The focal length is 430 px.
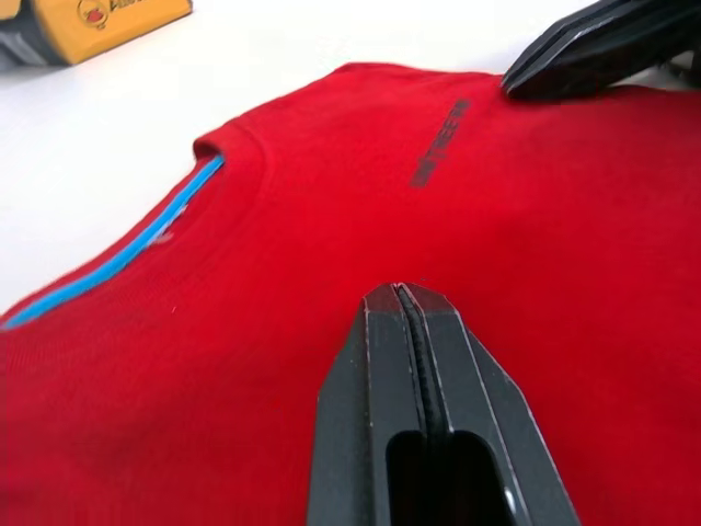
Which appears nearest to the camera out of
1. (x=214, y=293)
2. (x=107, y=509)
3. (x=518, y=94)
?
(x=107, y=509)

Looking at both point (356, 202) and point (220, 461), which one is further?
point (356, 202)

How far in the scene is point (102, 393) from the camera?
0.10m

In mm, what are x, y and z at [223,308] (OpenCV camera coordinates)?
(-34, 13, 118)

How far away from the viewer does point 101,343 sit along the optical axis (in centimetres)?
11.5

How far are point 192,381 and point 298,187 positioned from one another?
77mm

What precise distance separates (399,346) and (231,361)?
0.05 metres

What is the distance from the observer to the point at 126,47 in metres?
0.42

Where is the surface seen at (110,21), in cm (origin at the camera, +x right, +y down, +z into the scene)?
(-24.1, -24.1, 43.0)

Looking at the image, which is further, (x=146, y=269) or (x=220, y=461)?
(x=146, y=269)

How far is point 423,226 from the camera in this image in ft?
0.42

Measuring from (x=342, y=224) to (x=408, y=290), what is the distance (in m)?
0.06

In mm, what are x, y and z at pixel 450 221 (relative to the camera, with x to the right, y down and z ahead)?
(29, -12, 127)

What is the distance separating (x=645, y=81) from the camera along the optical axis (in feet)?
0.58

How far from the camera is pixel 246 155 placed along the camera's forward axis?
171 millimetres

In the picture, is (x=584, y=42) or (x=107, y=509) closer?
(x=107, y=509)

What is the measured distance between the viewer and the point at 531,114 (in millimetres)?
164

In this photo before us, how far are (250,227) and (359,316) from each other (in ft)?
0.25

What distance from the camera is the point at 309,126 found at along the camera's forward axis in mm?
187

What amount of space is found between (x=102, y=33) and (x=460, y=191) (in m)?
0.45

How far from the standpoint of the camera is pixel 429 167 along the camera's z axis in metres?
0.15

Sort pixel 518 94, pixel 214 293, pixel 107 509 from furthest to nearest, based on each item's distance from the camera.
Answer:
pixel 518 94 > pixel 214 293 > pixel 107 509

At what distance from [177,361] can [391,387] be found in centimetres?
6.5
